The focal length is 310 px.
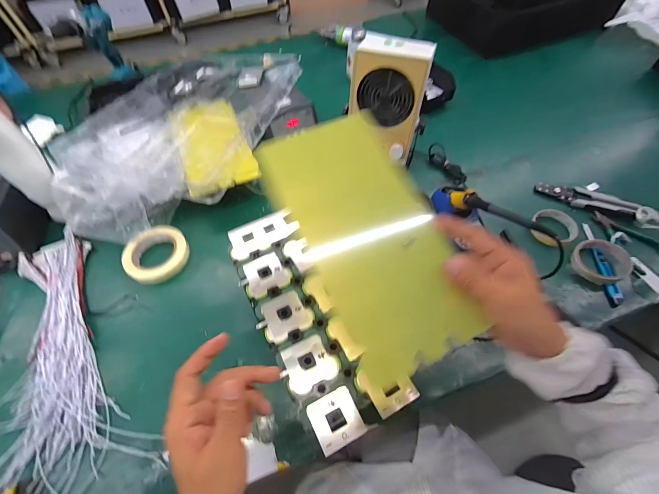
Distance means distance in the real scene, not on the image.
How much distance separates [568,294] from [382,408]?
437mm

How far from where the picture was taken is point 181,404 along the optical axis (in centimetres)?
24.8

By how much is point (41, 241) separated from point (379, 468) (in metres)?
0.77

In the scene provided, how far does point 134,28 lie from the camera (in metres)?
2.14

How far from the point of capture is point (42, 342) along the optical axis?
49.9 cm

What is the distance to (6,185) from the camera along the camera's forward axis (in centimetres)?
57.3

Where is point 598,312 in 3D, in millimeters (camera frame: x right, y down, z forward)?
(469, 114, 533)

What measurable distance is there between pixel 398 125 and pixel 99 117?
2.142 ft

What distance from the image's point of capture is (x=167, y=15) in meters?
2.18

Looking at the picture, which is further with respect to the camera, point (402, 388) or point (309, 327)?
point (309, 327)

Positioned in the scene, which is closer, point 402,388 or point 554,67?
point 402,388

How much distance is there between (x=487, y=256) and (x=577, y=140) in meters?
0.92

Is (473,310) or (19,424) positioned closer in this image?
(473,310)

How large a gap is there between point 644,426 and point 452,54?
1.09 meters

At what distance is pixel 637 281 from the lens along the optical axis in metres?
0.56

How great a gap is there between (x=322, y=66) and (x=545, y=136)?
757 millimetres

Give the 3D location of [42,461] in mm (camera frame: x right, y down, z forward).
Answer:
(-393, 294, 419)

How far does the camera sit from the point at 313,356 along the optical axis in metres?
0.37

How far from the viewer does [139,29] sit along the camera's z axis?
2143 millimetres

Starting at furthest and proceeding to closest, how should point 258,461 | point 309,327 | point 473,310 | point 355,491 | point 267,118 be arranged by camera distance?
point 267,118
point 355,491
point 258,461
point 309,327
point 473,310

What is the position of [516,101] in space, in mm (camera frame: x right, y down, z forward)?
(661, -517, 1083)

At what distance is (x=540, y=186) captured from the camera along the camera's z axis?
67.2 centimetres

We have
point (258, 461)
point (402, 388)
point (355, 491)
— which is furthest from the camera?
point (355, 491)
